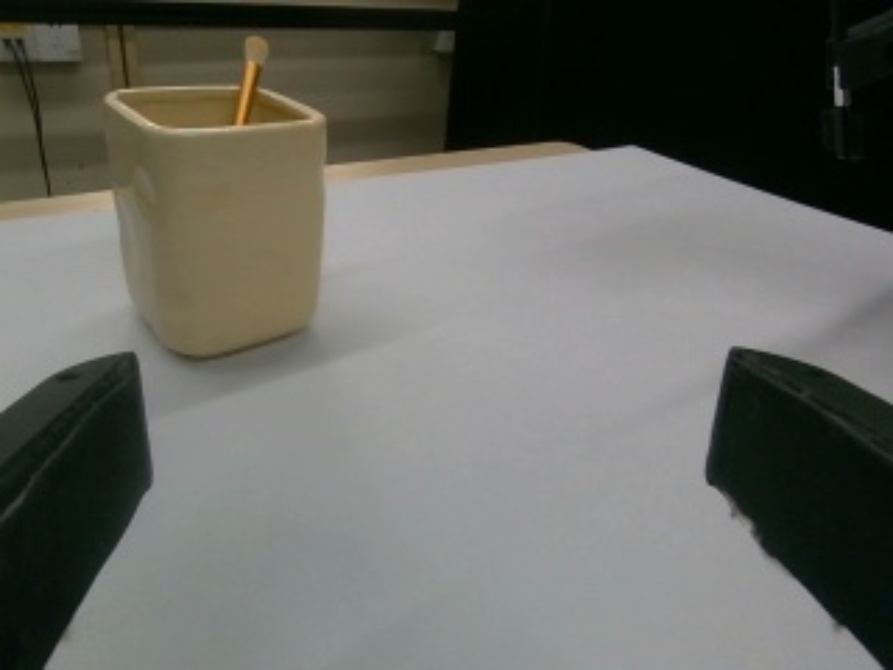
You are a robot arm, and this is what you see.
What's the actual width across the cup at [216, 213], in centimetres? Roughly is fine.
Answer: My estimate is 9 centimetres.
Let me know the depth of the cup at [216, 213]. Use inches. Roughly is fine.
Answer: 10 inches or so.
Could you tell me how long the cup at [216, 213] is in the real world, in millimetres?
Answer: Estimated 136 millimetres.
